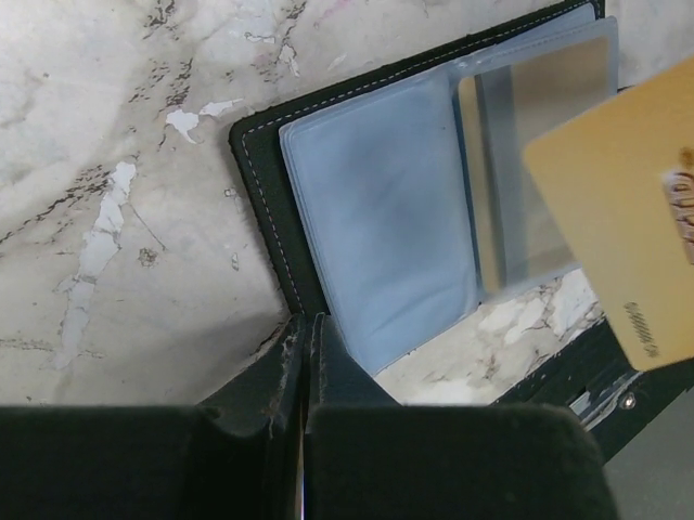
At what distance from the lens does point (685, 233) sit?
0.114 metres

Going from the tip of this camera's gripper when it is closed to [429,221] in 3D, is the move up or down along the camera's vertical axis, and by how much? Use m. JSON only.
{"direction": "up", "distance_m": 0.034}

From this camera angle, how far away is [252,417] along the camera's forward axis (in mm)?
71

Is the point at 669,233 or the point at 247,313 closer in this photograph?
the point at 669,233

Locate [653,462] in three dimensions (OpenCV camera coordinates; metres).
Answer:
(0.232, 0.153, 0.356)

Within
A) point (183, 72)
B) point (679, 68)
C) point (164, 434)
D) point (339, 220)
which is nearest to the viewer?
point (164, 434)

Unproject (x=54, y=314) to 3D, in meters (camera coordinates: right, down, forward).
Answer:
(-0.078, 0.015, 0.122)

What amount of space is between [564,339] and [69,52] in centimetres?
24.6

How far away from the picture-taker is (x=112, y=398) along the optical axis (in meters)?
0.136

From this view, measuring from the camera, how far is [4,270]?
0.370ft

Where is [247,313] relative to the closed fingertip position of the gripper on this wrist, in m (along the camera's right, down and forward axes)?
(-0.021, -0.003, 0.002)

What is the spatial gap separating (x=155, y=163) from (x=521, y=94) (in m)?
0.118

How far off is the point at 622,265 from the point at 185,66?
12.4cm

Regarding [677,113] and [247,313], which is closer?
[677,113]

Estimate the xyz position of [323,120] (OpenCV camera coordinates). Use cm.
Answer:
(-0.7, -4.0, 13.4)

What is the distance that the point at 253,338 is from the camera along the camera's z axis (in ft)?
0.506

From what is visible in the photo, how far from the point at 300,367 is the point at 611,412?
0.883ft

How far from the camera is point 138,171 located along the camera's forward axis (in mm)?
122

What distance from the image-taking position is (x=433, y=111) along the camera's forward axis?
0.500ft

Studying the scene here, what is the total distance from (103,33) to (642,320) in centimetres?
15.6

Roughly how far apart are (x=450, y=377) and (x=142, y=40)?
0.174 m

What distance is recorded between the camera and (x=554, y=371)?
25.5 centimetres

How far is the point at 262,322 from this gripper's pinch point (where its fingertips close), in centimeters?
1.8

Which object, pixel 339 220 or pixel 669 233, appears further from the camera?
pixel 339 220

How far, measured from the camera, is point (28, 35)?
0.102m

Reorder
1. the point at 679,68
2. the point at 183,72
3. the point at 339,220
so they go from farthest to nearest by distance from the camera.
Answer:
1. the point at 339,220
2. the point at 183,72
3. the point at 679,68

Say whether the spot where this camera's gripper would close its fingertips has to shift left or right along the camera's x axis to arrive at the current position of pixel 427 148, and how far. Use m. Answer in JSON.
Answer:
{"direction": "right", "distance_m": 0.038}
